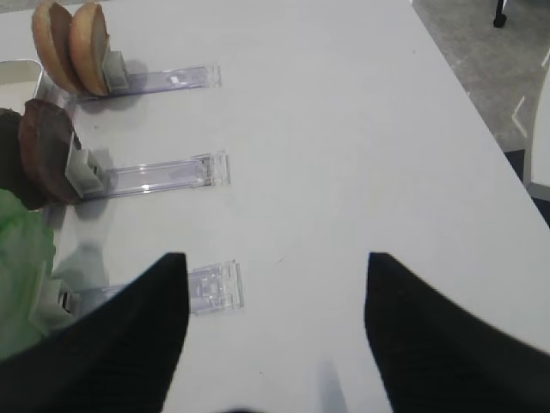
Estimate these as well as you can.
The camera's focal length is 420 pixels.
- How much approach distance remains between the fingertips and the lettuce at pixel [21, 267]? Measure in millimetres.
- ~125 millimetres.
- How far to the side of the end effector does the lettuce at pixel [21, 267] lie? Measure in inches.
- 6 inches to the left.
